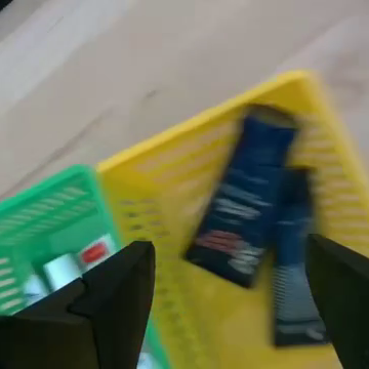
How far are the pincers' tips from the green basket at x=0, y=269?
177 mm.
